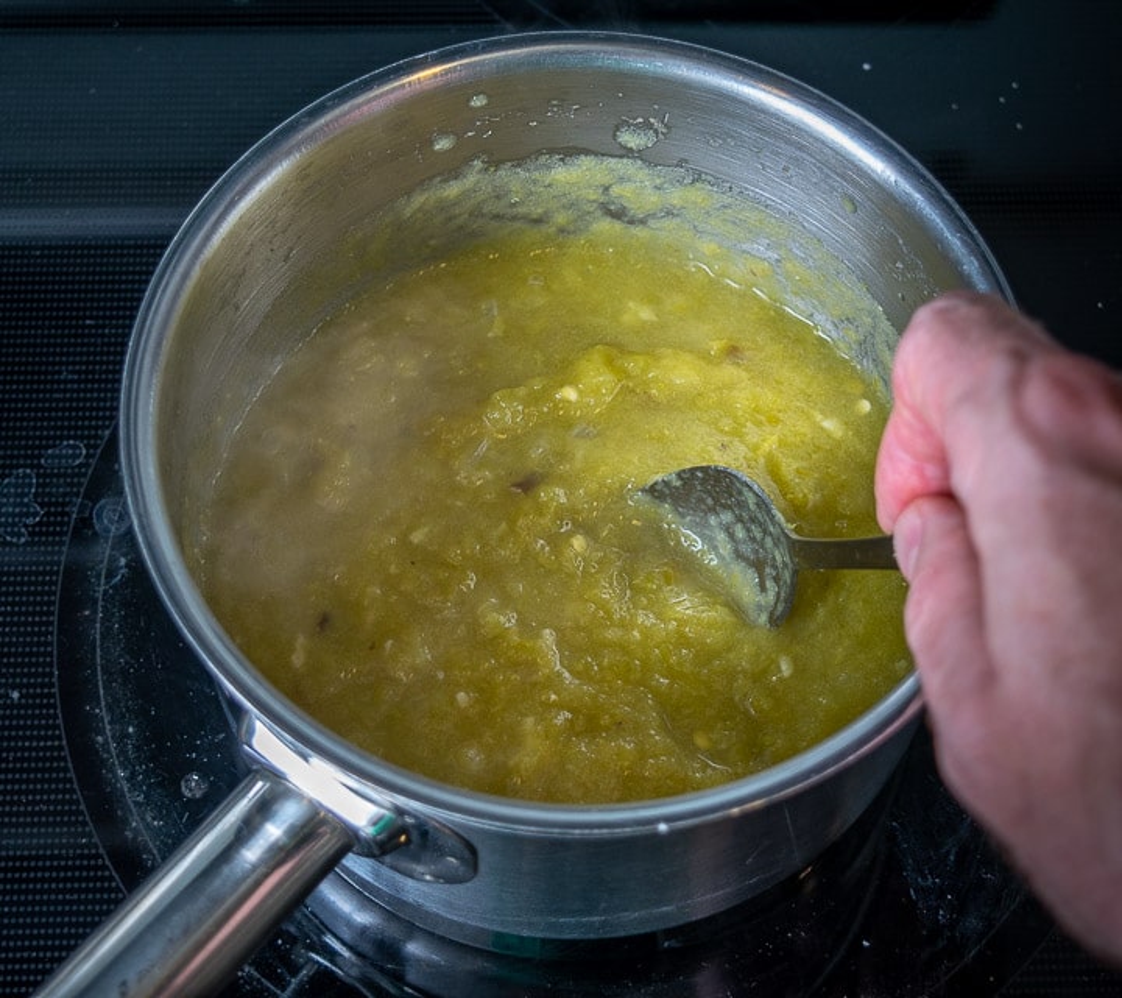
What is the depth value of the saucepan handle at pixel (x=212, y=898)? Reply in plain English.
The range from the camera to the saucepan handle at pixel (x=212, y=898) is 0.331 m.
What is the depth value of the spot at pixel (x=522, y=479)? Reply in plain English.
The range from the camera to the spot at pixel (x=522, y=479) is 0.448 m.
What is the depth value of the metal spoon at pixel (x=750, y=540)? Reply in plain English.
The range from the camera to the metal spoon at pixel (x=750, y=540) is 0.433 m.
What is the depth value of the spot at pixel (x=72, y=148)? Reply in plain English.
The range from the camera to the spot at pixel (x=72, y=148) is 0.503 m.
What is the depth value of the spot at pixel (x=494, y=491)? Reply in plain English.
The range from the camera to the spot at pixel (x=494, y=491) is 0.445 m.
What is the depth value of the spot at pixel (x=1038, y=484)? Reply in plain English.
The range from the camera to the spot at pixel (x=1038, y=484) is 0.291 m.
